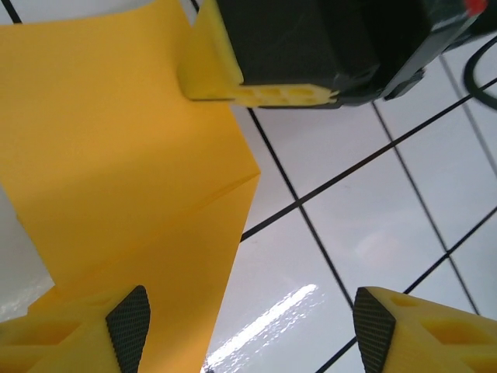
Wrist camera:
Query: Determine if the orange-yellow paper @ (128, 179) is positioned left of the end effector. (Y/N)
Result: Y.
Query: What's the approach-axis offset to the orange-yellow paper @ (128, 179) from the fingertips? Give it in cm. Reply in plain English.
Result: The approach depth from the fingertips to the orange-yellow paper @ (128, 179) is about 5.1 cm.
